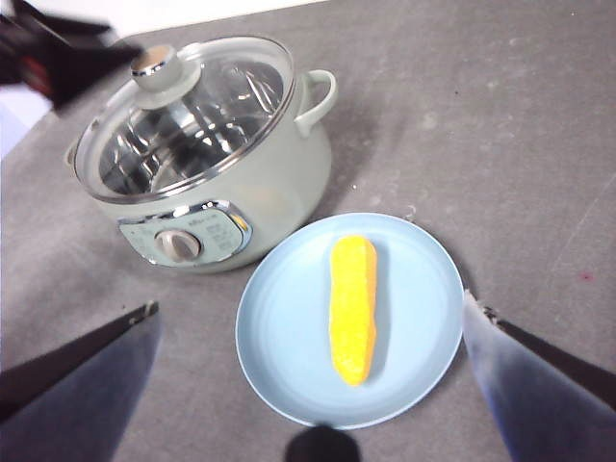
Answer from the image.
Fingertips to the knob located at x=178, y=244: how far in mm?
approximately 281 millimetres
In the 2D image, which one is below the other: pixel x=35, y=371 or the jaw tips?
pixel x=35, y=371
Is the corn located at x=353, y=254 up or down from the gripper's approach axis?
down
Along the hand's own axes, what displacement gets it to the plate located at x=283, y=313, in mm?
left: 30 millimetres; down: 151 millimetres; forward: 240 millimetres
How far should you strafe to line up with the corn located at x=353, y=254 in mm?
right: 34 millimetres
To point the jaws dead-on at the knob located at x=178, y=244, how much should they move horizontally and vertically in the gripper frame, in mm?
left: 121 millimetres; down: 80 millimetres
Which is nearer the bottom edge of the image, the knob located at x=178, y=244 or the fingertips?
the fingertips
